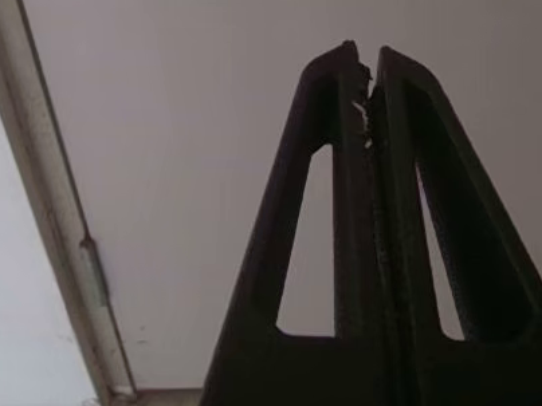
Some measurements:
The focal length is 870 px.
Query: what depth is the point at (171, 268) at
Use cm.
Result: 93.5
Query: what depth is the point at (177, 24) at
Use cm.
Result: 69.7
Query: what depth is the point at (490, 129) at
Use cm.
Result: 78.0
